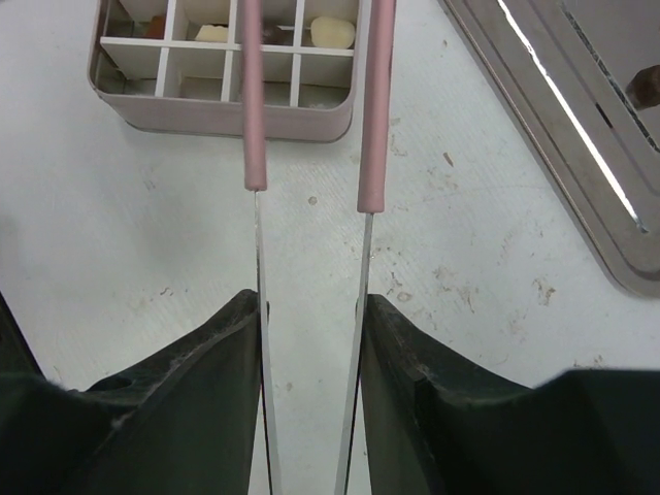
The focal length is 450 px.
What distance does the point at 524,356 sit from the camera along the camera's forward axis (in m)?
0.33

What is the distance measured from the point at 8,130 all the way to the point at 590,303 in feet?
1.54

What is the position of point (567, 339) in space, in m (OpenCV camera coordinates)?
(0.175, 0.068, 0.332)

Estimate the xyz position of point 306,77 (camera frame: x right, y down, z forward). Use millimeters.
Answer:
(-17, -127, 335)

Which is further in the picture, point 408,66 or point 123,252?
point 408,66

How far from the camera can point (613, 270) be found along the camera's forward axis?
0.34 m

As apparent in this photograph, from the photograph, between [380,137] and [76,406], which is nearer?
[76,406]

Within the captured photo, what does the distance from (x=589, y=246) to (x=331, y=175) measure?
20.3 cm

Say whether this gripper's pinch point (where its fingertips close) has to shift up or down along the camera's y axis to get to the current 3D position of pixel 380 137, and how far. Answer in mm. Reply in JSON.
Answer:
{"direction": "up", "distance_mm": 47}

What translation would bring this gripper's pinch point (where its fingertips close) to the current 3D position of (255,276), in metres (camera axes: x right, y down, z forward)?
(-0.049, 0.004, 0.186)

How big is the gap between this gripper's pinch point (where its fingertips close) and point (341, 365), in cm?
19.2

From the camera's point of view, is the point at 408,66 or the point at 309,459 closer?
the point at 309,459

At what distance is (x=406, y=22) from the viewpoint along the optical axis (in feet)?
1.20

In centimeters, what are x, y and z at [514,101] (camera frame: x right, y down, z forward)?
(14.5, -11.5, 35.3)

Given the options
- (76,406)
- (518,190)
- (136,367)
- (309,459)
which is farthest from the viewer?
(518,190)

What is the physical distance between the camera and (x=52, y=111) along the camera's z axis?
0.35m

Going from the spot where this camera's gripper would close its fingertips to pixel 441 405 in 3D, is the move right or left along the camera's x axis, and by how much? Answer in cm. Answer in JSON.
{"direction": "right", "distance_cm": 2.1}

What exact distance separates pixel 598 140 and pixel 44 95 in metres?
0.44

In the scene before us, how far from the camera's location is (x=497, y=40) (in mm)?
362

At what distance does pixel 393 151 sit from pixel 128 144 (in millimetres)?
208

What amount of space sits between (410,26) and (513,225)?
0.18 m

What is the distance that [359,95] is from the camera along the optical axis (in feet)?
1.16

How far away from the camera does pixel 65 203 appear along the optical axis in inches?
13.39

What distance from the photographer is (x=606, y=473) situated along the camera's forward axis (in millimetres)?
30

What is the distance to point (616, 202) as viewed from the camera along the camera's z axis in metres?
0.35

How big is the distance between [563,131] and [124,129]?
346mm

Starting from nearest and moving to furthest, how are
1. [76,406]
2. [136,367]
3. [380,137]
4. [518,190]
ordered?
[76,406]
[136,367]
[380,137]
[518,190]
